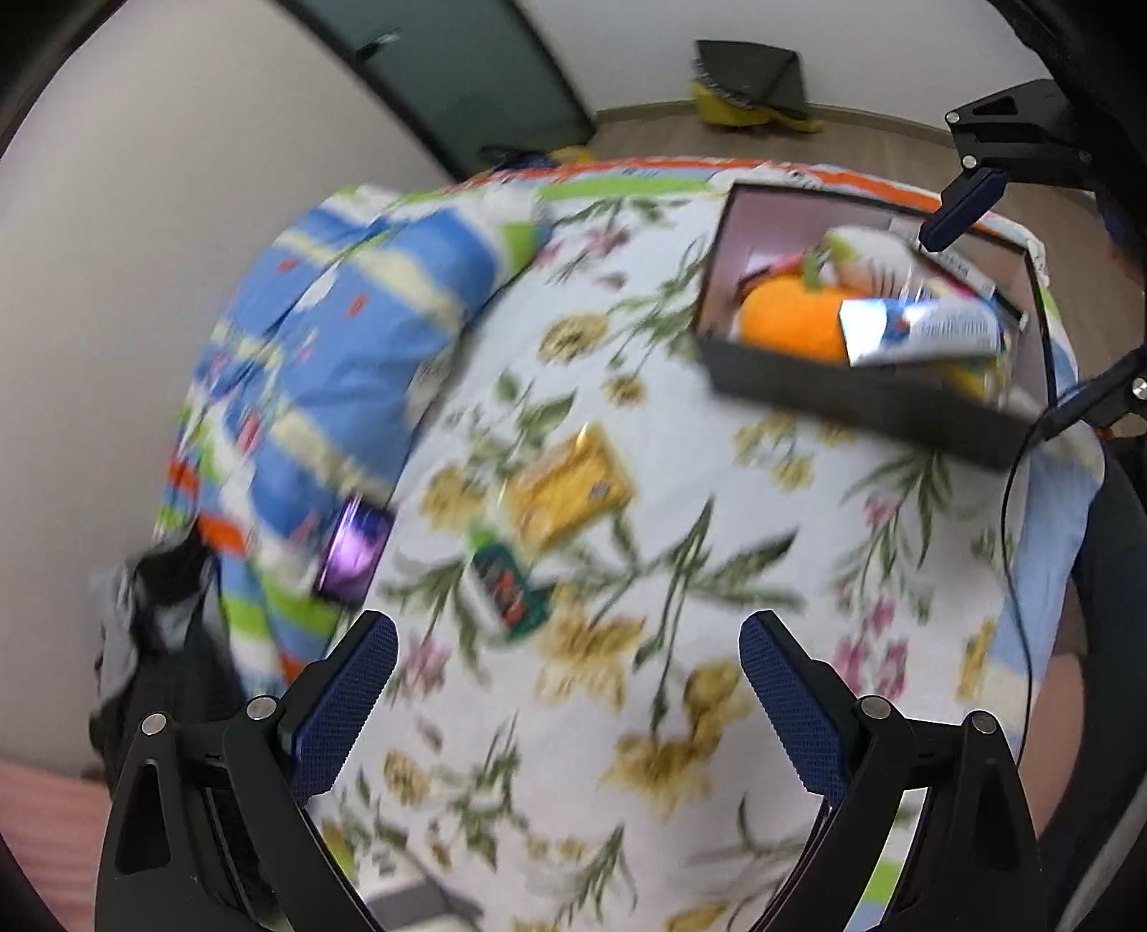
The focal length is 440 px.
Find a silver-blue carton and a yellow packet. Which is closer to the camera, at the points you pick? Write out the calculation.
Silver-blue carton: pixel (925, 332), depth ≈ 22.7 cm
Yellow packet: pixel (567, 488), depth ≈ 45.5 cm
Compare the depths: 22.7 < 45.5
Answer: silver-blue carton
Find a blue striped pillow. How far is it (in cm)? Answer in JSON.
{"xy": [338, 323], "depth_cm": 49.1}
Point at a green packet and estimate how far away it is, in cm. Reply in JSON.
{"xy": [506, 585], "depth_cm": 46.6}
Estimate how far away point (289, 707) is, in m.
0.068
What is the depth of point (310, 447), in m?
0.481
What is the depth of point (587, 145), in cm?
155.1
